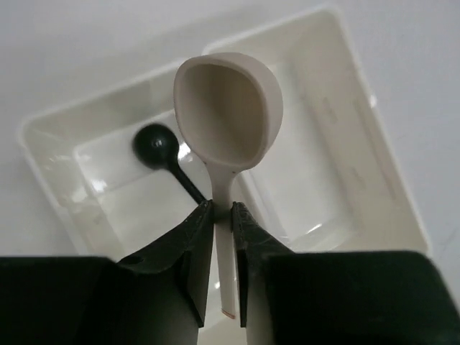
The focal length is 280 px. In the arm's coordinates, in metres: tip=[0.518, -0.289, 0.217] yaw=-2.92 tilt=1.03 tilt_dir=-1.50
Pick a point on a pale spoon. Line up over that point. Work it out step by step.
Pale spoon: pixel (228, 108)
Spot straight below the gripper: (221, 207)
Error right in the picture ≈ -0.004 m
Error up in the picture ≈ 0.043 m
Picture right, in the arm's axes = (cos(yaw), sin(yaw)) = (cos(-2.92), sin(-2.92)) = (-0.976, -0.220)
Picture up, in the arm's axes = (-sin(yaw), cos(yaw)) = (0.220, -0.976)
Move = error right × picture right + error up × picture up = -0.004 × (-0.976, -0.220) + 0.043 × (0.220, -0.976) = (0.013, -0.041) m
Target = tip + move = (0.518, -0.289) + (0.013, -0.041) = (0.531, -0.330) m
Distance to move = √(0.013² + (-0.041)²) = 0.043 m
Lined up before the move (within 0.02 m)? 0.043 ≥ 0.02, so no
